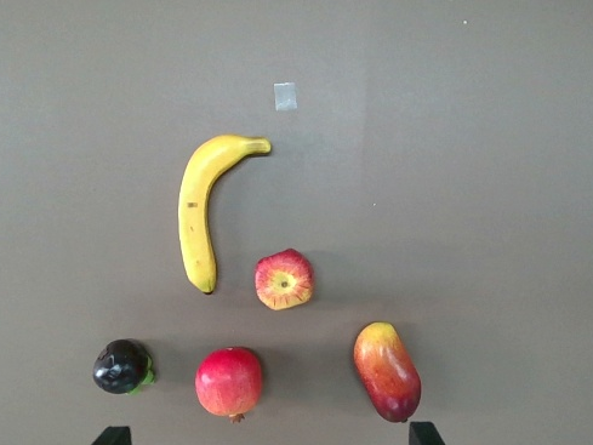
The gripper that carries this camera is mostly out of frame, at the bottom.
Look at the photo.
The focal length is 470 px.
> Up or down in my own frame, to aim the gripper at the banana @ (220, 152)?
To aim directly at the banana @ (220, 152), the end effector must shift, in its own frame, up.
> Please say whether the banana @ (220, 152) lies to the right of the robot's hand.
No
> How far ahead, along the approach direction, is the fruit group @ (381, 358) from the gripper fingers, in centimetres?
35.4 centimetres.
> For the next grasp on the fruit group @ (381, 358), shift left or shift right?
Confirmed: right.
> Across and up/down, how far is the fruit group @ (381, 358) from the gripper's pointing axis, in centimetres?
Go 9.7 centimetres to the right and 8.1 centimetres down.
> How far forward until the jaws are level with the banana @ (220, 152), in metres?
Looks like 0.367 metres.
